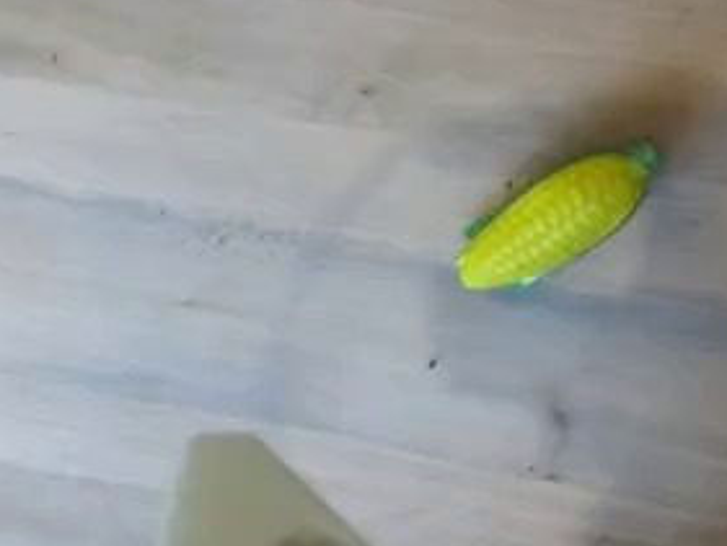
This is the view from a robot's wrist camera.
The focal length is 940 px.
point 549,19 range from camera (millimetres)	397
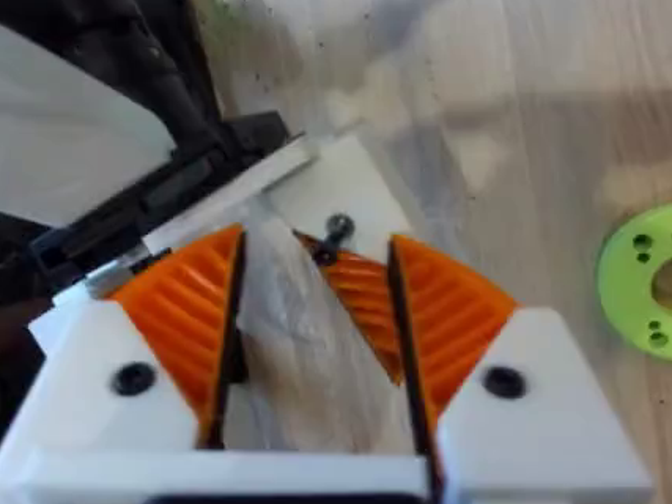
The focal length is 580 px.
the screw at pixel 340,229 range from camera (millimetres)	205
